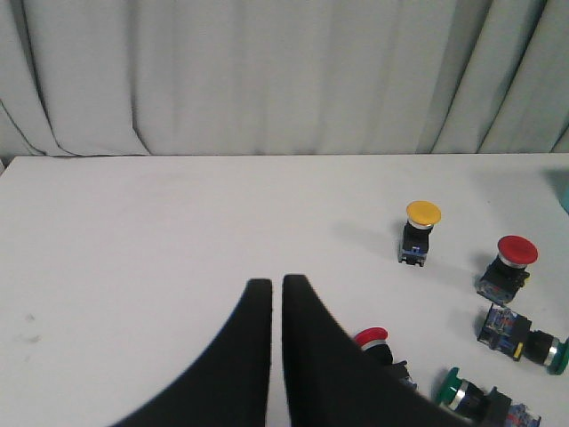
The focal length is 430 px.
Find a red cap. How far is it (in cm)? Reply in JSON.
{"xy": [514, 248], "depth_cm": 45.5}
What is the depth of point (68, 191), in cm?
62.8
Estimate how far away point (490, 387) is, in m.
0.416
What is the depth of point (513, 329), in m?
0.432
